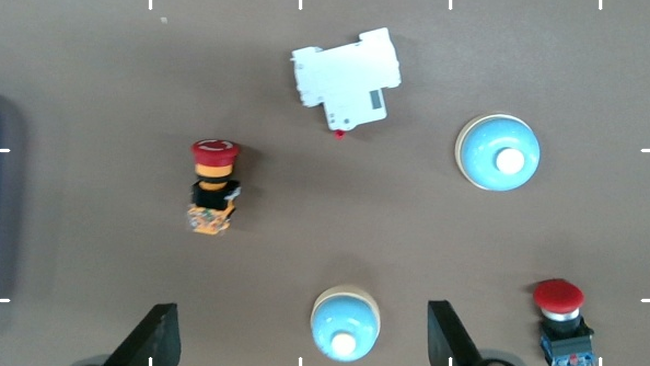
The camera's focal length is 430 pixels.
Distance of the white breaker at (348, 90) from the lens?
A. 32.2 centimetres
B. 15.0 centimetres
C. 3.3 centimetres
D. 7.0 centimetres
A. 32.2 centimetres
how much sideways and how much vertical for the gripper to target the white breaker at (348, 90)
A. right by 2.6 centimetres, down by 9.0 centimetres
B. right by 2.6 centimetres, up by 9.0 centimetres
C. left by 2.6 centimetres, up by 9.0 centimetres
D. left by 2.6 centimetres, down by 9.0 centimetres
B. right by 2.6 centimetres, up by 9.0 centimetres
